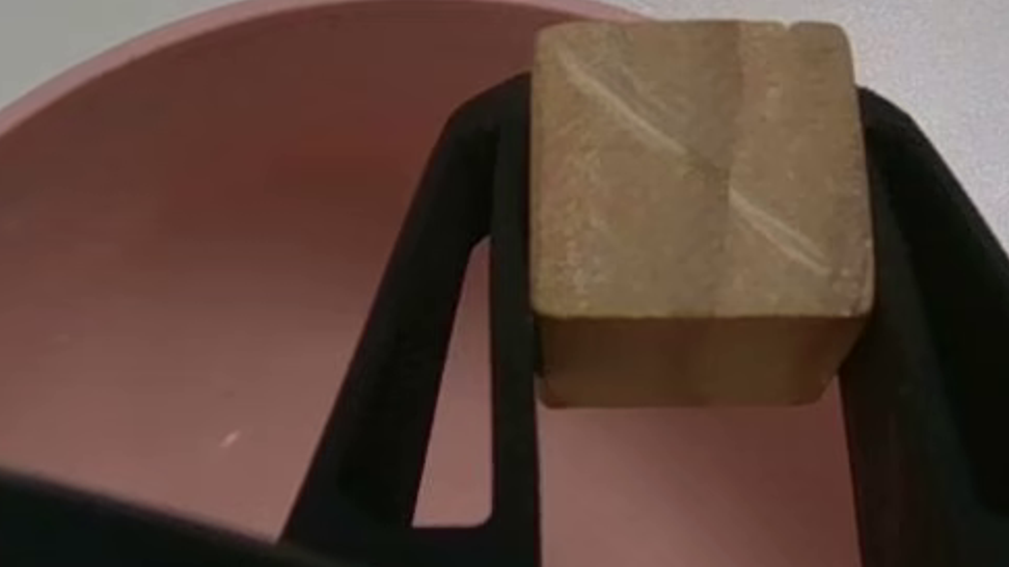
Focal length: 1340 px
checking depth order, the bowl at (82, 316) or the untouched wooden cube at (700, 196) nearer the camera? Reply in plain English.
Of the bowl at (82, 316) and the untouched wooden cube at (700, 196), the lower depth value goes to the untouched wooden cube.
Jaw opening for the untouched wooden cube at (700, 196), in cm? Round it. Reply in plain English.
The real width of the untouched wooden cube at (700, 196) is roughly 3 cm.
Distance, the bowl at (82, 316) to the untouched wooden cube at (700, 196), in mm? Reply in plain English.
The bowl at (82, 316) and the untouched wooden cube at (700, 196) are 96 mm apart.
